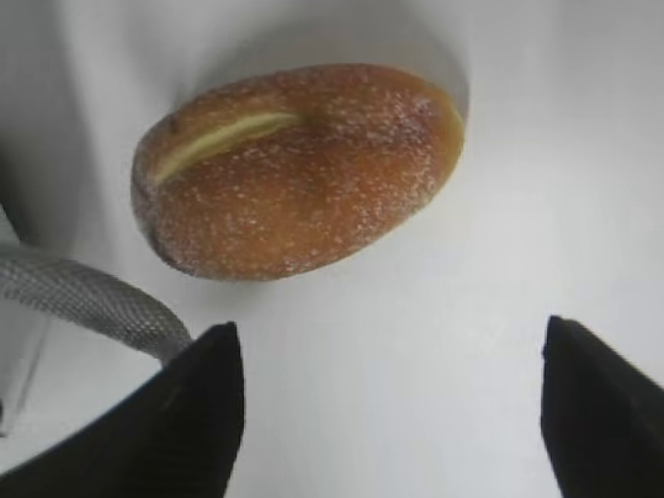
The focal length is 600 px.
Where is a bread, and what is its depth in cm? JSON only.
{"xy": [280, 173], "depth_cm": 17.3}
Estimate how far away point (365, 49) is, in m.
0.215
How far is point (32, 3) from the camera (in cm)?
23.9
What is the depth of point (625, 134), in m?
0.204
